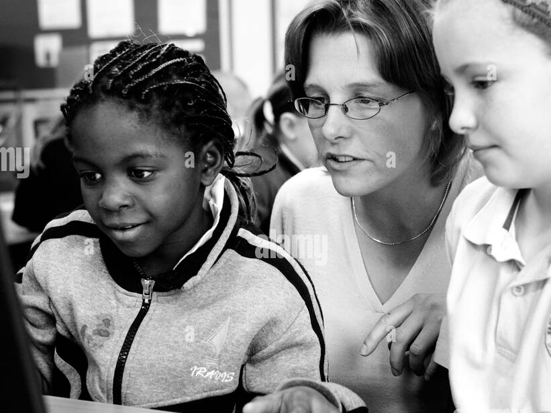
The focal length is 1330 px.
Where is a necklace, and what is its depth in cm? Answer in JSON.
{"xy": [405, 240], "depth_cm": 153.9}
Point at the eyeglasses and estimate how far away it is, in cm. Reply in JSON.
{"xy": [348, 106], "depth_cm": 140.7}
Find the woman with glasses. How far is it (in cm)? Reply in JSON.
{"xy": [375, 192], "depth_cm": 153.8}
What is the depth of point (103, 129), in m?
1.295
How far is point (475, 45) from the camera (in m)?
1.114
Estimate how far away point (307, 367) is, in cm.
131.4
